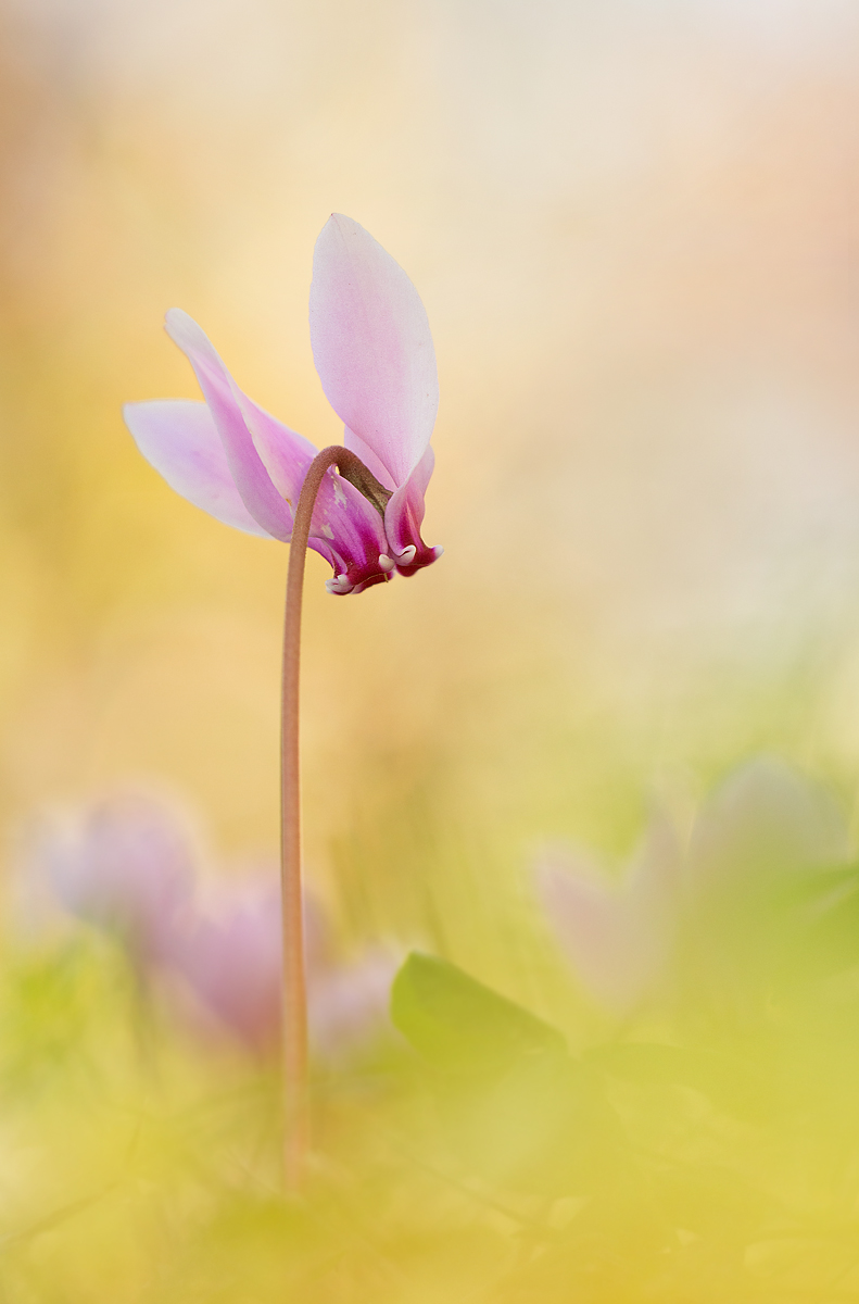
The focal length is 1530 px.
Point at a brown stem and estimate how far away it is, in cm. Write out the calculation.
Location: (291, 814)
Edges: (286, 1185), (327, 449)
Apparent span = √((327 − 286)² + (1185 − 449)²) = 737 px
Physical span ≈ 5.5 cm
Depth = focal length × physical span ÷ apparent span = 1530 × 5.5 ÷ 737 = 11.4 cm
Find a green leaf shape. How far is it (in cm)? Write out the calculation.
Location: (464, 1019)
Edges: (392, 989), (561, 1056)
Apparent span = √((561 − 392)² + (1056 − 989)²) = 182 px
Physical span ≈ 1.2 cm
Depth = focal length × physical span ÷ apparent span = 1530 × 1.2 ÷ 182 = 10.1 cm
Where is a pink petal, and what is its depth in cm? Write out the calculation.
Location: (373, 346)
Edges: (337, 213), (404, 481)
Apparent span = √((404 − 337)² + (481 − 213)²) = 276 px
Physical span ≈ 2.3 cm
Depth = focal length × physical span ÷ apparent span = 1530 × 2.3 ÷ 276 = 12.7 cm
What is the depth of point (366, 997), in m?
0.117
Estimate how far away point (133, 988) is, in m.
0.133
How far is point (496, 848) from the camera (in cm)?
12.9
